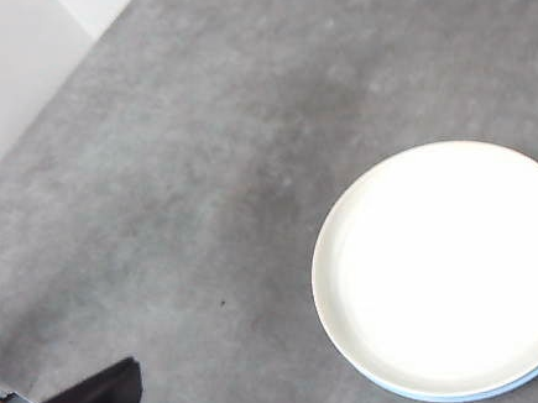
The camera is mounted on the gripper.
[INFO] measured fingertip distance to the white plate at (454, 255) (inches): 12.7
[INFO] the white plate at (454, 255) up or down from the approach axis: down
